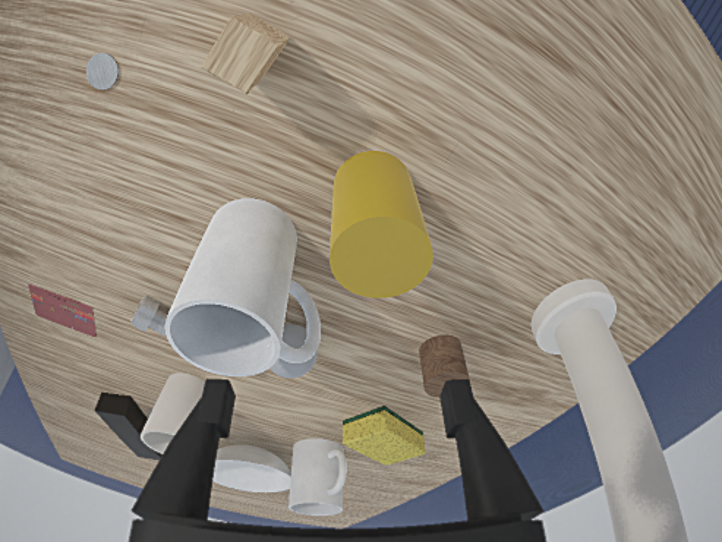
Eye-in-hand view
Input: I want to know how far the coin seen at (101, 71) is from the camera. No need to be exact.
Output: 0.19 metres
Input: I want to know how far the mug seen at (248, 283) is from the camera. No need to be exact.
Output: 0.20 metres
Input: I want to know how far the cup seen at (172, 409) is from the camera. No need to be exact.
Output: 0.35 metres
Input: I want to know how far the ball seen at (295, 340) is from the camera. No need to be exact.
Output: 0.31 metres
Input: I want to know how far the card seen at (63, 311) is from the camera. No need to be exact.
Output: 0.33 metres
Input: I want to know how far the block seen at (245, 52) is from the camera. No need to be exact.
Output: 0.16 metres
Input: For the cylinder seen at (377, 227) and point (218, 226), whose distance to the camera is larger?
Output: point (218, 226)
